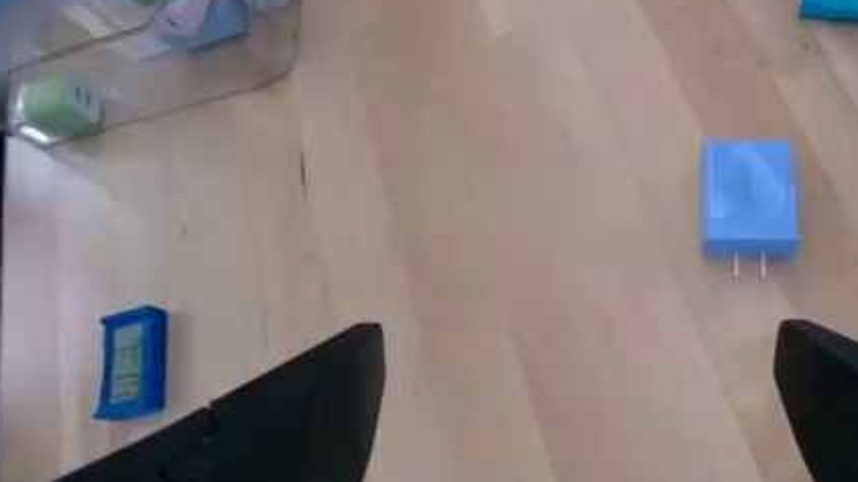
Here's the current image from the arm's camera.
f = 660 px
In the pointing direction, the distance still to close between the jaws and the light blue rectangular block near <747, 167> is 230 mm.
The lateral shift required before the jaws line up with the light blue rectangular block near <747, 167> is 101 mm to the right.
